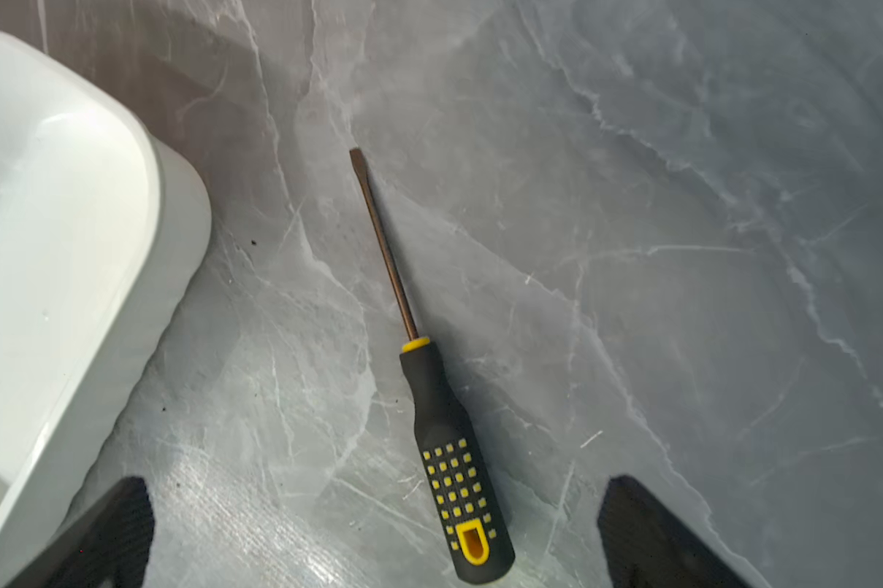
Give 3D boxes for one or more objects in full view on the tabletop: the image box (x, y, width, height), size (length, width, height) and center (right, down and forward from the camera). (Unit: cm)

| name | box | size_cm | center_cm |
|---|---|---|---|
| black yellow screwdriver | [350, 149, 165, 435] | [17.3, 2.5, 2.8] | [-1.2, 2.2, 23.1] |

